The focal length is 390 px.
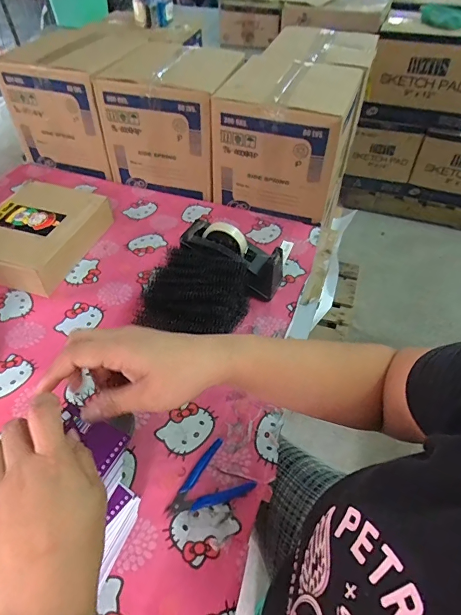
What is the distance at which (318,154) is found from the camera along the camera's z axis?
0.814 metres

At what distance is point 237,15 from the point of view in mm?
1672

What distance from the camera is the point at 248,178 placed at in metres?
0.910

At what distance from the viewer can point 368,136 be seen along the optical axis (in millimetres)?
1828

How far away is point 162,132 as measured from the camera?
0.906m

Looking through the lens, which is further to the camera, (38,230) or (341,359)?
(38,230)

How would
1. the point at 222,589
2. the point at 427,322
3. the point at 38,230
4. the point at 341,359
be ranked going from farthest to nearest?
1. the point at 427,322
2. the point at 38,230
3. the point at 222,589
4. the point at 341,359

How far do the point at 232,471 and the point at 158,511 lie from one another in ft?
0.367

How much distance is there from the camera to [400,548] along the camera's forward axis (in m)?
0.240

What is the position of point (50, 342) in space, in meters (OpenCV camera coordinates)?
(-0.321, 0.062, 0.702)

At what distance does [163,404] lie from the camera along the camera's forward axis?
0.315m

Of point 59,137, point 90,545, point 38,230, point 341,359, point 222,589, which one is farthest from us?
point 59,137

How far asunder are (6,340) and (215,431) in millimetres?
410

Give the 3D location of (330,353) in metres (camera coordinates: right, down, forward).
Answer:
(0.098, 0.045, 0.386)

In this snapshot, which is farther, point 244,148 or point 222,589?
point 244,148

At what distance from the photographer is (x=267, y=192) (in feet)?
3.019

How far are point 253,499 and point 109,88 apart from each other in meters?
0.864

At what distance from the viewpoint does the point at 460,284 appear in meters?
1.816

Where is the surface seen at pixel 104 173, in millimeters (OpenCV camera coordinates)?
(-338, -357, 1050)

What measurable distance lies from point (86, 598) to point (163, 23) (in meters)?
1.316

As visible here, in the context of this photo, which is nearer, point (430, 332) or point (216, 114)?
point (216, 114)

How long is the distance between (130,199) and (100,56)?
389mm

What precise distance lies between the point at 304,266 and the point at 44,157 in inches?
30.23
